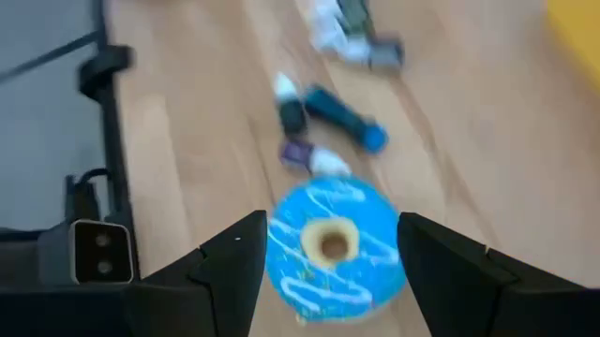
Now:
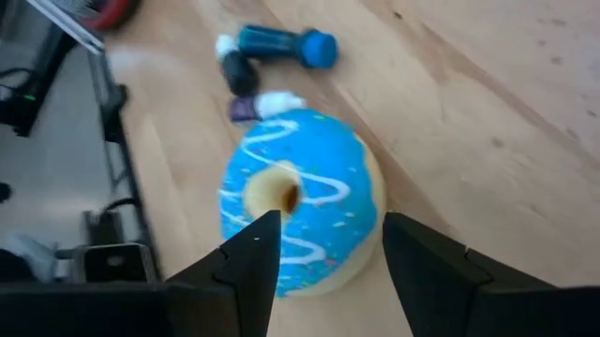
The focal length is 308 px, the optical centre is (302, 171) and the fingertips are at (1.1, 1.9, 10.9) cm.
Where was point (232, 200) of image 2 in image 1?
[289, 234]
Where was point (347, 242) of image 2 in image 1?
[387, 293]
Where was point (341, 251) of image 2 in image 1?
[382, 296]
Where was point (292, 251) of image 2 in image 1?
[343, 289]
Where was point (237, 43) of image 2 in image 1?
[302, 96]
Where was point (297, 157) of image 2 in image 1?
[360, 220]
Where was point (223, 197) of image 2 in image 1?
[278, 226]
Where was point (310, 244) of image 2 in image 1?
[361, 288]
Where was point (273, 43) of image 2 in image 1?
[340, 116]
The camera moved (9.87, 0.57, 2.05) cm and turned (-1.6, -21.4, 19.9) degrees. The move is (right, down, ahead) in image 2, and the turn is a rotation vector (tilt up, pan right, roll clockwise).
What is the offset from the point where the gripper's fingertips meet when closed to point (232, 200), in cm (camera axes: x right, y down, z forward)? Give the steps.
Same point in image 1: (289, 234)
Lens distortion: small
Corrected for the turn = (289, 234) rotated by (1.6, 21.4, -19.9) degrees = (428, 209)
Disparity in x = 428 − 232 = 196 px
Pixels from centre = 428 − 302 = 126 px
Depth = (focal length × move right − pixels from centre × move ahead) / disparity = (308 × 9.87 − 126 × 2.05) / 196 = (3039.96 − 258.3) / 196 = 2781.66 / 196 = 14.2 cm
Right of the camera = (x − centre x) × depth / focal length = (232 − 302) × 14.2 / 308 = -3.2 cm
Down from the camera = (y − centre y) × depth / focal length = (200 − 171) × 14.2 / 308 = 1.3 cm
From the fingertips = (right, down, depth) − fingertips = (-3.2, 1.3, 14.2) − (1.1, 1.9, 10.9) = (-4.3, -0.6, 3.3) cm
Would the fingertips close on that exact spot? no
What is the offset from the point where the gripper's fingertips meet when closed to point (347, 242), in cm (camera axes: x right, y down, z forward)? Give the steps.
Same point in image 1: (387, 293)
Lens distortion: small
Corrected for the turn = (387, 293) rotated by (1.6, 21.4, -19.9) degrees = (576, 243)
Disparity in x = 576 − 347 = 229 px
Pixels from centre = 576 − 302 = 274 px
Depth = (focal length × move right − pixels from centre × move ahead) / disparity = (308 × 9.87 − 274 × 2.05) / 229 = (3039.96 − 561.7) / 229 = 2478.26 / 229 = 10.8 cm
Right of the camera = (x − centre x) × depth / focal length = (347 − 302) × 10.8 / 308 = 1.6 cm
Down from the camera = (y − centre y) × depth / focal length = (242 − 171) × 10.8 / 308 = 2.5 cm
From the fingertips = (right, down, depth) − fingertips = (1.6, 2.5, 10.8) − (1.1, 1.9, 10.9) = (0.5, 0.6, -0.1) cm
Would the fingertips close on that exact spot? yes
